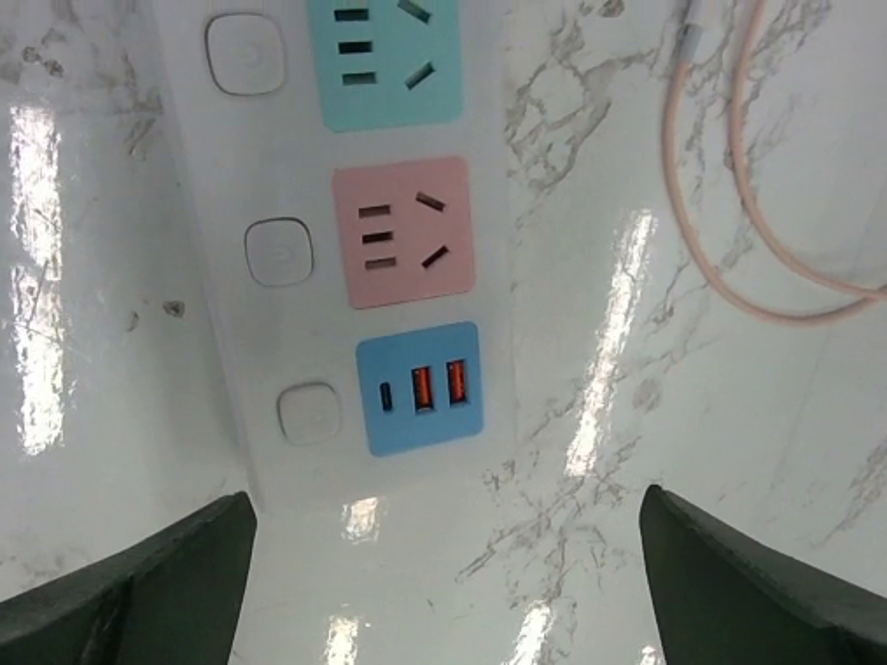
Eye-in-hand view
> What's the camera's distance to the power strip? A rough figure will do.
Approximately 6in.
> 3in: is the pink outlet wider than that? Yes or no?
No.
> How far into the scene is the pink outlet, counting from the camera? A rough figure will do.
Depth: 7in.
